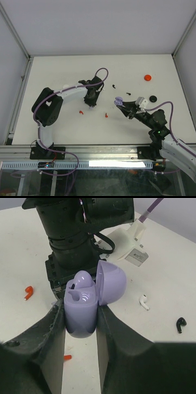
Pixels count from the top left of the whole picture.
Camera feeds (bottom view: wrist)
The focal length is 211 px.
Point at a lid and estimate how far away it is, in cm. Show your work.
Pixel: (111, 281)
Edge pixels: (110, 303), (112, 263)
Apparent size = √((112 − 110)² + (303 − 263)²) = 40 px
Actual size ≈ 2.4 cm
Depth = focal length × actual size ÷ apparent size = 211 × 2.4 ÷ 40 = 12.7 cm
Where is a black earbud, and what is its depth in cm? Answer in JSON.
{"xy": [180, 322], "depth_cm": 38.2}
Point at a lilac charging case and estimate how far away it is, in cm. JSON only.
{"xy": [81, 319], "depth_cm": 11.9}
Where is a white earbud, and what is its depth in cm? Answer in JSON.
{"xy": [142, 302], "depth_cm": 41.5}
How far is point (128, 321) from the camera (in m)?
0.38
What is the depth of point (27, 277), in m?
0.45
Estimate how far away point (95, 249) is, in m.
0.32
